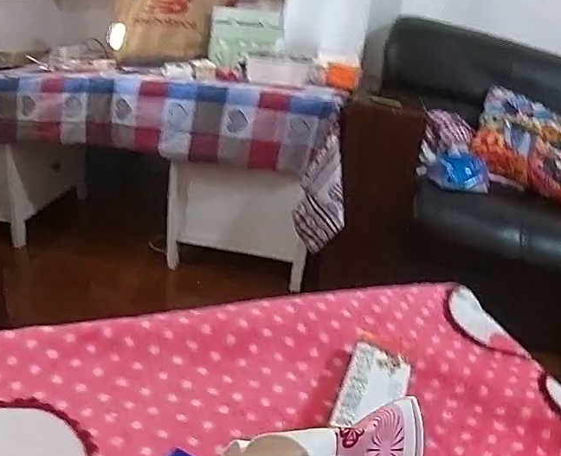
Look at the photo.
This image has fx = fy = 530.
Guess how far the point at (30, 267) is from the lens.
[a] 0.93m [b] 1.45m
Answer: b
Nearer to camera: the point at (560, 149), or the point at (138, 2)?
[a] the point at (138, 2) [b] the point at (560, 149)
Answer: b
When you look at this picture and think about how far things are from the camera, which would you say is nearer, the point at (505, 210) or the point at (171, 212)?
[a] the point at (171, 212) [b] the point at (505, 210)
Answer: b
